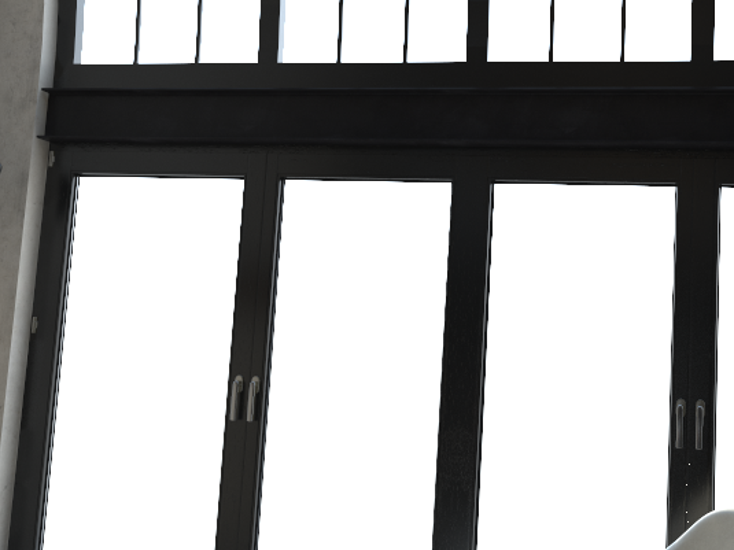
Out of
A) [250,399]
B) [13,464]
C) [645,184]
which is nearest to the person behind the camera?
[645,184]

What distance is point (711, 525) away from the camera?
14.5 feet

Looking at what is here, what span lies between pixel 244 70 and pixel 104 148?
2.63 feet

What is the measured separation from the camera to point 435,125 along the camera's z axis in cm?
547

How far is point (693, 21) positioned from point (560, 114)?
0.71 meters

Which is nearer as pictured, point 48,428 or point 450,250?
point 450,250

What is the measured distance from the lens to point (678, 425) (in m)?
5.03

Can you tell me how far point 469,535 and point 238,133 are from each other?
2.12 metres

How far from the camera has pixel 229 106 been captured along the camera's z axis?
19.0 ft

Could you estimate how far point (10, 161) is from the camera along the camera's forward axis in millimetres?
6001

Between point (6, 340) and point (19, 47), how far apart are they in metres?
1.42

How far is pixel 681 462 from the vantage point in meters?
5.06

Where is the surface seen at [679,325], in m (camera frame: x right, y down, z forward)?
(1.33, 0.22, 5.10)

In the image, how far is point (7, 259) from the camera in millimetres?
5955

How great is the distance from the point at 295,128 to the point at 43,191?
1.33 m

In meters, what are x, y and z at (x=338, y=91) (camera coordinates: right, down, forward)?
(-0.13, -0.85, 5.58)

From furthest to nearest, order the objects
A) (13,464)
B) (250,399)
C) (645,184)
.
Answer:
(13,464) → (250,399) → (645,184)

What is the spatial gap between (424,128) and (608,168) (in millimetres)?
855

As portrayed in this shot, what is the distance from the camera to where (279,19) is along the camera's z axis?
5757 mm

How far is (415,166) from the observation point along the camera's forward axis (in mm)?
5521

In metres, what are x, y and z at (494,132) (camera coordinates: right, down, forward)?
(0.57, -0.64, 5.38)

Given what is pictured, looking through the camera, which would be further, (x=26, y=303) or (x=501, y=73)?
(x=26, y=303)

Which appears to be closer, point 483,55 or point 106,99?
point 483,55
